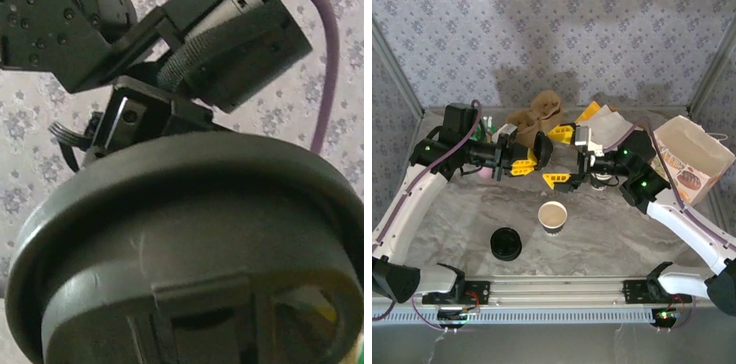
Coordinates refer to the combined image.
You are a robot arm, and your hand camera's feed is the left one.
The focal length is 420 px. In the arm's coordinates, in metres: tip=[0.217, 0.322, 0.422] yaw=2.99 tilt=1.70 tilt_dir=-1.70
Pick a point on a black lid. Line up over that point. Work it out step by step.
Black lid: at (191, 280)
Where the gripper would land: (164, 341)
Gap right in the image ≈ 0.000 m
Gap up in the image ≈ -0.017 m (measured in the arm's xy plane; from this camera angle, the point appears above the landing spot)
Image right, in the arm's axes = (cos(yaw), sin(yaw)) = (cos(2.99), sin(2.99)) = (-0.989, 0.151)
Image up, in the arm's axes = (-sin(yaw), cos(yaw)) = (-0.151, -0.989)
Move = gap right * image right + gap up * image up = 0.000 * (-0.989, 0.151) + (-0.017) * (-0.151, -0.989) = (0.003, 0.017) m
Target = tip + move = (0.217, 0.322) + (0.003, 0.017) = (0.220, 0.339) m
Distance to move = sqrt(0.003^2 + 0.017^2) = 0.017 m
Lined up before the move (within 0.02 m)? 0.017 < 0.02, so yes
